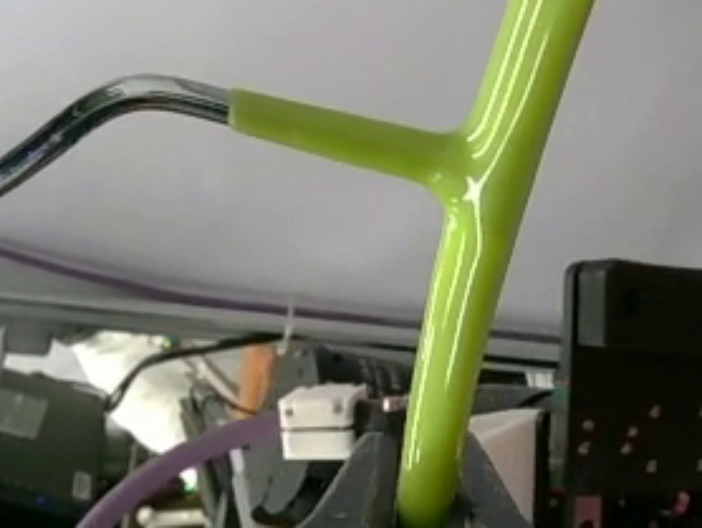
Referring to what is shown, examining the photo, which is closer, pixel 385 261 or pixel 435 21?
pixel 435 21

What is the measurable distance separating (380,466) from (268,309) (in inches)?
25.46

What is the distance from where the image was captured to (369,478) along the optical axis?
116 millimetres

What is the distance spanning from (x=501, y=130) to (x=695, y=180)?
0.66 metres

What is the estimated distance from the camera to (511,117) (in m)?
0.08

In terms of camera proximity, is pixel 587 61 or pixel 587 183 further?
pixel 587 183

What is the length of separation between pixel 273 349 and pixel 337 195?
0.476 ft

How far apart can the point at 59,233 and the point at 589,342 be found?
533 mm

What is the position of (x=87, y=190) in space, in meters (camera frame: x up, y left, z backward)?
(0.048, 0.174, -0.681)

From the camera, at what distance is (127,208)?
694 millimetres

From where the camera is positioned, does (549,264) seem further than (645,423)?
Yes

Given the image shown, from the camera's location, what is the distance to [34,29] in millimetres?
587

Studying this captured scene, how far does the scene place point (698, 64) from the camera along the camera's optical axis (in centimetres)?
61.6

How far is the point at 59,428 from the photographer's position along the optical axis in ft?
2.47

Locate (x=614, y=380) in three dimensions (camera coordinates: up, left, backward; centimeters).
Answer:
(-3.0, -6.9, -25.1)

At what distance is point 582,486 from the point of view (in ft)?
0.81

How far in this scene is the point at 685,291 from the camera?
0.793ft

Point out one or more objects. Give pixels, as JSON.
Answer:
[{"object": "hanger", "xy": [526, 69]}]
